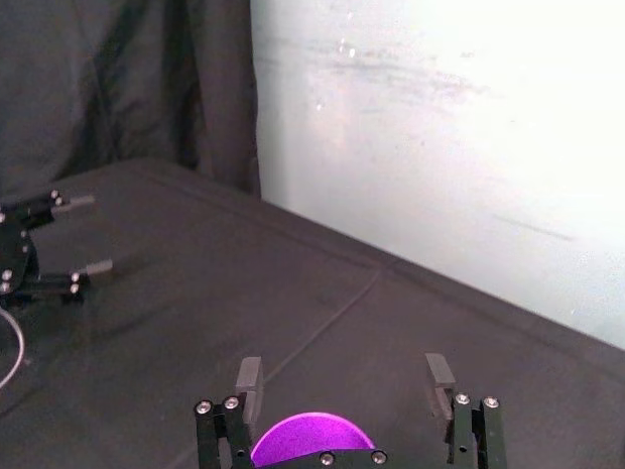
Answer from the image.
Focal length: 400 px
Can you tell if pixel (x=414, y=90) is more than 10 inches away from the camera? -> Yes.
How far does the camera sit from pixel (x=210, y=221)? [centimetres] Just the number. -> 57.2
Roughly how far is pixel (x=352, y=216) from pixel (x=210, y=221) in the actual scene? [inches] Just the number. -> 15.4
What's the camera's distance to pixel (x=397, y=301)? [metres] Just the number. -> 0.416
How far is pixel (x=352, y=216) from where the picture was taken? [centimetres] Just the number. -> 88.2
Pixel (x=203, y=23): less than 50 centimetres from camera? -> No.
